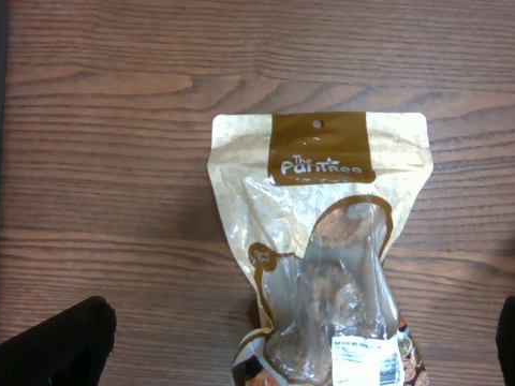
<question>lateral delta fingertips to the white label seen at (367, 360)
Report lengths in mm.</question>
<answer>47 millimetres right.</answer>
<question>In which lateral direction, left or right, does the brown snack pouch seen at (320, 175) sit relative to the gripper?</question>
<answer>Right.</answer>
<question>Estimate the distance between the camera and the white label seen at (367, 360). Report lengths in mm.</question>
<answer>229 millimetres.</answer>
<question>What is the depth gap between the gripper fingertips and the brown snack pouch seen at (320, 175), along the approach direction only, in mm?</question>
<answer>138 millimetres.</answer>
